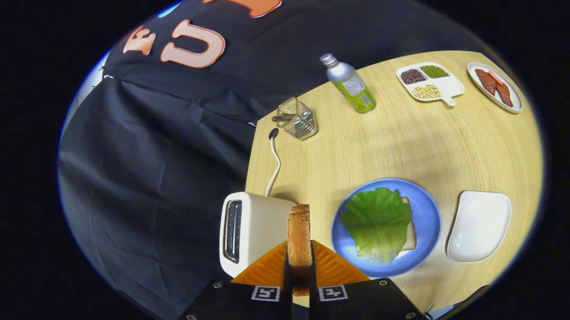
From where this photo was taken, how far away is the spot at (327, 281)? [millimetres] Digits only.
68
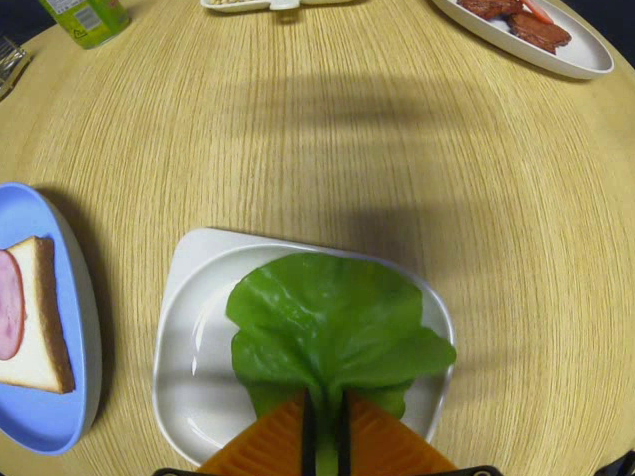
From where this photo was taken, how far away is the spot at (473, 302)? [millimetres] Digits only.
154
